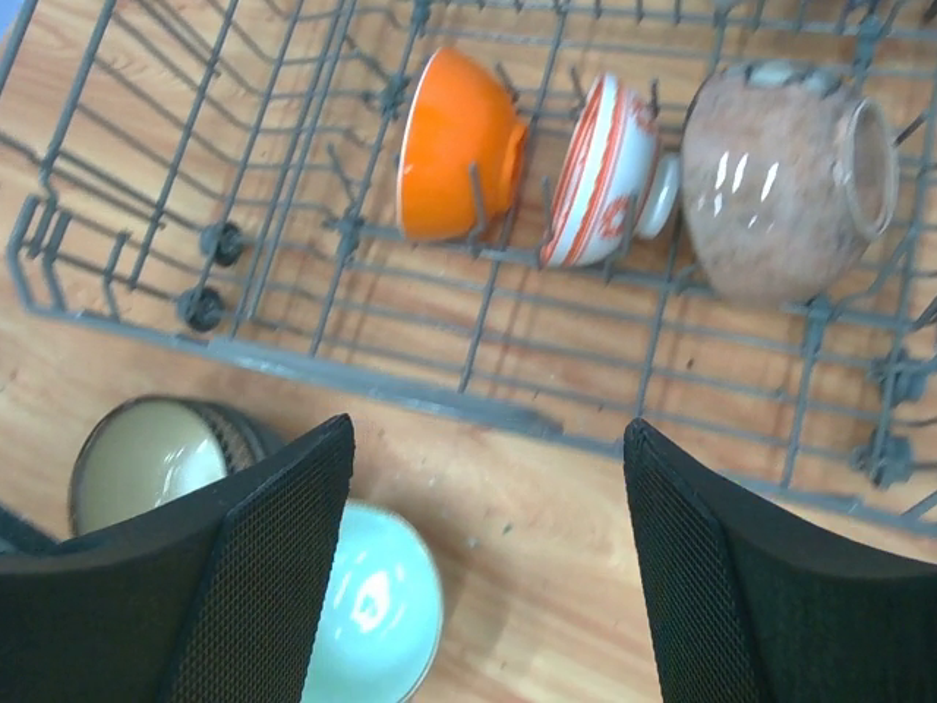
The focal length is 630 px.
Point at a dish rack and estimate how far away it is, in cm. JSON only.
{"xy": [882, 453], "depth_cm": 35.1}
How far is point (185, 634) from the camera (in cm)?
7.3
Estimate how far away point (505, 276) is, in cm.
44.0
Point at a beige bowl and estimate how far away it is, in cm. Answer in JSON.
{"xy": [788, 139], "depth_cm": 27.6}
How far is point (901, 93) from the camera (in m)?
0.408
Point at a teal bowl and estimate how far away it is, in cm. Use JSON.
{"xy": [382, 614], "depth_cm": 37.5}
